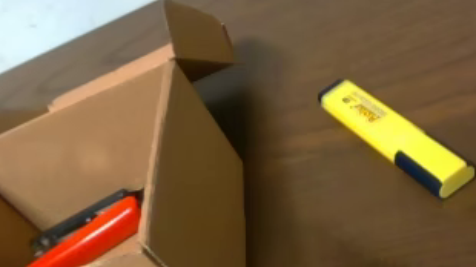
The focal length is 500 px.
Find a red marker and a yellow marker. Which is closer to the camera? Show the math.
Red marker: pixel (111, 227), depth ≈ 34.7 cm
Yellow marker: pixel (438, 169), depth ≈ 25.0 cm
Compare the depths: 25.0 < 34.7
Closer: yellow marker
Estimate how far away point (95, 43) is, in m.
0.649
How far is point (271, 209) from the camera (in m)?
0.309
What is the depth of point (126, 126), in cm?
33.5
